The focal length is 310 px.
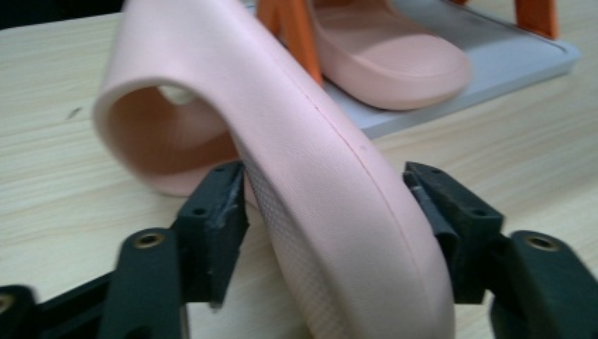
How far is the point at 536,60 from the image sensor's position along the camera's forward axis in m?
0.259

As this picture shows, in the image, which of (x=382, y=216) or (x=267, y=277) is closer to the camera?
(x=382, y=216)

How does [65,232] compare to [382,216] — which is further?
[65,232]

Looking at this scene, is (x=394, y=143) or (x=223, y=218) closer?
(x=223, y=218)

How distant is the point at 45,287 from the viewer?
14.6 centimetres

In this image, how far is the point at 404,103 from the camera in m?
0.200

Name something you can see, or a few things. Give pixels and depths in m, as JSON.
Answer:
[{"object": "slipper", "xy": [318, 175], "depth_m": 0.072}]

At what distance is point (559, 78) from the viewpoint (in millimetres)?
259

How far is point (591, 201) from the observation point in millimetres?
172

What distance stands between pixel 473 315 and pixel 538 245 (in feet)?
0.271

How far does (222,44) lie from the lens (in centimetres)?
8.5

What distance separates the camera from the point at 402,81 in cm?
19.5

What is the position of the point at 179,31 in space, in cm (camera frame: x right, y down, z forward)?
(-3.6, -4.2, 9.2)

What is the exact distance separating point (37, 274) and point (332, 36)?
0.232m

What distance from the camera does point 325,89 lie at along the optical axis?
0.234 metres

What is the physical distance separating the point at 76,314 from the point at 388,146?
184 mm

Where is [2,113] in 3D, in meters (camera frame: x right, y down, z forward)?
(-0.238, -0.045, 0.244)
